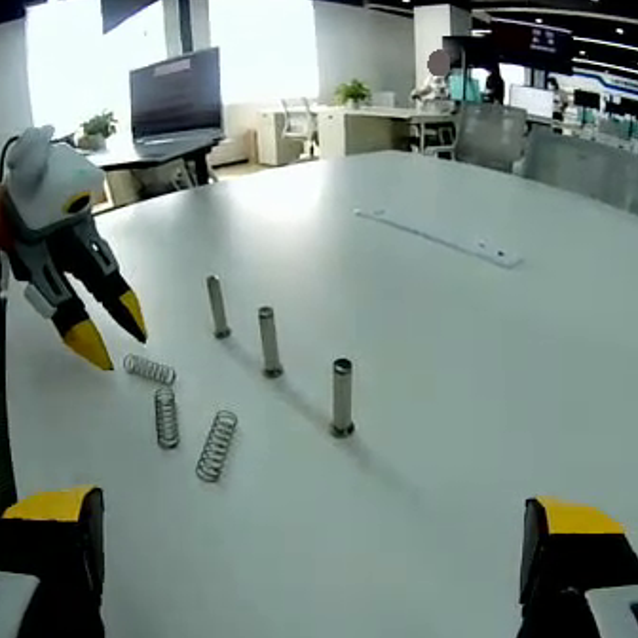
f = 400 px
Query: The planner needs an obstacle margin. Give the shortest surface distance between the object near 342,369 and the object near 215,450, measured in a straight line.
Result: 2.6 inches
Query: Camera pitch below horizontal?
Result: 33°
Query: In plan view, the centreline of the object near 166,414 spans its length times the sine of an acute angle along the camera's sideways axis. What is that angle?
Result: 21°
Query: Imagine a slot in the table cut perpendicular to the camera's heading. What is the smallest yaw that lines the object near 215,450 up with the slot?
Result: 82°
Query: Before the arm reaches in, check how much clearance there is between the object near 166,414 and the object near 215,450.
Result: 0.9 inches
